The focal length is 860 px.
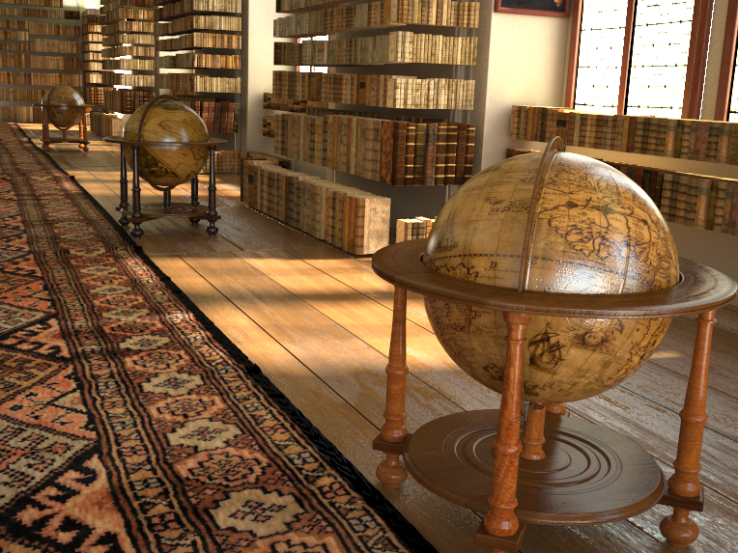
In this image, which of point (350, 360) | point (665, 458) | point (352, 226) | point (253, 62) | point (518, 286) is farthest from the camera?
point (253, 62)

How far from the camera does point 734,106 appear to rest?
22.0 ft

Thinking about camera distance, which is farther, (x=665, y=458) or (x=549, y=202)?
(x=665, y=458)

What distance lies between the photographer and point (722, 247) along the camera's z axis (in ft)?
22.7

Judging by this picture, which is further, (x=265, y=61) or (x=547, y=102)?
(x=265, y=61)

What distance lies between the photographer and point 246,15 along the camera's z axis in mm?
15065

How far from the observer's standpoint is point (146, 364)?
4795 mm

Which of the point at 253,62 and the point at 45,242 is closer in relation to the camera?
the point at 45,242

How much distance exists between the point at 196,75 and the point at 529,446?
13.1 m

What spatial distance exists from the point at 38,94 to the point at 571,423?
29378 mm

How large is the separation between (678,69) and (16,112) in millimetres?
26332

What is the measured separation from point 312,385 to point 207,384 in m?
0.56

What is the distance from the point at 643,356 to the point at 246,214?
319 inches

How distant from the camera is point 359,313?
6178mm

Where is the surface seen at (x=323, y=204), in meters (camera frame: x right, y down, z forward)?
(-0.47, -0.74, 8.78)

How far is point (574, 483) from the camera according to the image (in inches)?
121

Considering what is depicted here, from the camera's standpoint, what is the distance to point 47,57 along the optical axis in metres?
29.3

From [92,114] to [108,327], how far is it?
68.4ft

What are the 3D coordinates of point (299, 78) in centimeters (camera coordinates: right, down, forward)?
(-82, -235, 1014)

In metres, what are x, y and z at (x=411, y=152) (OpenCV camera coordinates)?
(0.39, -1.15, 7.99)

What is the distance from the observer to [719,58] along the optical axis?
22.5ft

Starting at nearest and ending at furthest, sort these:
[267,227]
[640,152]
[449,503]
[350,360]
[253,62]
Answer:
[449,503]
[350,360]
[640,152]
[267,227]
[253,62]

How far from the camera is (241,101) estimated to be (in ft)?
51.2
